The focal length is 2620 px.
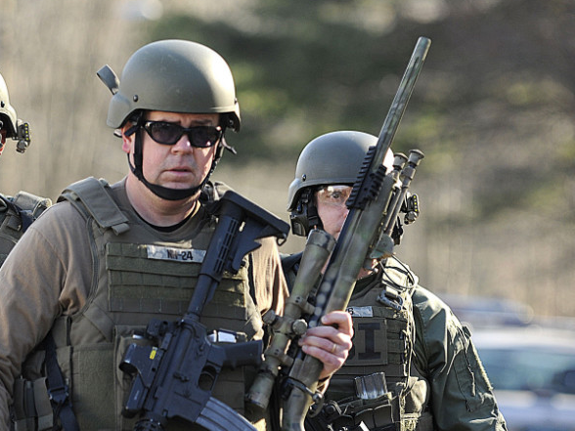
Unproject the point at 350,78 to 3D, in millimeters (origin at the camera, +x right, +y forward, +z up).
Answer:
(963, 40010, 2091)

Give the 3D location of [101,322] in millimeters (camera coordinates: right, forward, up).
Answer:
(-518, 7274, -297)

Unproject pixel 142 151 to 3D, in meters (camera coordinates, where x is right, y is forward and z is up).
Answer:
(-0.42, 7.64, 0.19)

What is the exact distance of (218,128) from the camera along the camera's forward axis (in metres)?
7.70

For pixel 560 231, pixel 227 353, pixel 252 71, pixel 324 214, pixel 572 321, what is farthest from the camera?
pixel 572 321

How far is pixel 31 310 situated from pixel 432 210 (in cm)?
4812

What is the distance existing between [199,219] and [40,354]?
70 cm

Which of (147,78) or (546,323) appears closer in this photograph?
(147,78)

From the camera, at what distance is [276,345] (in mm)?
7467

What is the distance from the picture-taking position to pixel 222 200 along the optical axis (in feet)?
25.2

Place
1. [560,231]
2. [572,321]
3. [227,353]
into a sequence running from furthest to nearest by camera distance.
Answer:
[572,321], [560,231], [227,353]

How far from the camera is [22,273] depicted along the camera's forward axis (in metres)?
7.27

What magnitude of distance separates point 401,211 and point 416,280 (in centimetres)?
62

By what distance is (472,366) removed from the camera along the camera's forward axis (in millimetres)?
9396

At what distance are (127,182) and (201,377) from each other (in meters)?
0.80

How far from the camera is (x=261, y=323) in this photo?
774 cm

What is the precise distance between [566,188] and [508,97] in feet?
23.8

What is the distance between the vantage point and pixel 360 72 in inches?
1569

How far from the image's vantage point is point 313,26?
1573 inches

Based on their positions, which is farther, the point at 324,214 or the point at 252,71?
the point at 252,71

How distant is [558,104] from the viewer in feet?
137

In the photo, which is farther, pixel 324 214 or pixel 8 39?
pixel 8 39

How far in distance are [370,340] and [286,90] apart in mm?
31555
